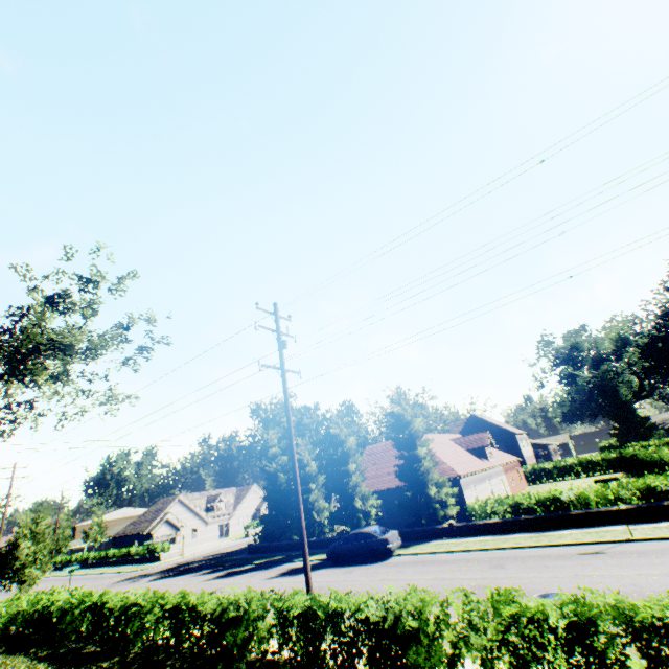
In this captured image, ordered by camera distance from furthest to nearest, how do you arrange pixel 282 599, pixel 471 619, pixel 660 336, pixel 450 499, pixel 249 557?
pixel 660 336
pixel 249 557
pixel 450 499
pixel 282 599
pixel 471 619

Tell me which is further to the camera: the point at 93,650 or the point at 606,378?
the point at 606,378

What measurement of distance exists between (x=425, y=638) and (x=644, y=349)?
62599 mm

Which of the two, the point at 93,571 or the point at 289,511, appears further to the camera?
the point at 93,571

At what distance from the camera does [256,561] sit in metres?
26.5

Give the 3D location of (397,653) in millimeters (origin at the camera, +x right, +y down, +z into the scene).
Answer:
(1323, 6679, 6996)

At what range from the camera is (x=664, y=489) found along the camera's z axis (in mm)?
17016

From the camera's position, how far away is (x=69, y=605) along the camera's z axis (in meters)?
16.4

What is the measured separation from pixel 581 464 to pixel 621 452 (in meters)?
4.58

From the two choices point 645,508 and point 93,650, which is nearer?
point 93,650

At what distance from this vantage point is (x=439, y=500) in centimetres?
2359

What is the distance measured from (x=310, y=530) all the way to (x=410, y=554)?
11.4 m

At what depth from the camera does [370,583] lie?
15516 mm

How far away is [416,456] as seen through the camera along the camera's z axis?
25594 millimetres

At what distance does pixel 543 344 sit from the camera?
7750 cm

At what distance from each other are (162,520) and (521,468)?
52176 millimetres

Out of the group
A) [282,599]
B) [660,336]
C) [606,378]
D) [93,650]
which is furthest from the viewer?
[606,378]

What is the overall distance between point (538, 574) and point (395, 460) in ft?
63.5

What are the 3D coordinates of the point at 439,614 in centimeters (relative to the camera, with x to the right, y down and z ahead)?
(215, 571, 684)

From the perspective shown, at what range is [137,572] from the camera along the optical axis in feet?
113

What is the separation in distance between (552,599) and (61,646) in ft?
67.7

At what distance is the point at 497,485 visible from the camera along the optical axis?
109 feet

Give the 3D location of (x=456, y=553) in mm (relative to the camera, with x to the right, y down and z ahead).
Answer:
(6530, 11743, 17938)
